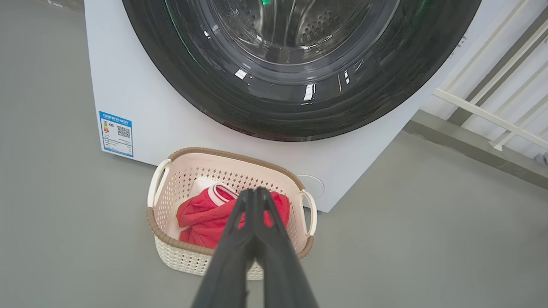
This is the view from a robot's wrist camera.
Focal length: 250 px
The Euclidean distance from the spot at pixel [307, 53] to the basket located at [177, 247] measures 13.9 inches.
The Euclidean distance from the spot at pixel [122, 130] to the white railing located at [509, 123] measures 73.2 inches.
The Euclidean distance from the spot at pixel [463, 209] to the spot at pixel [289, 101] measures 35.4 inches.
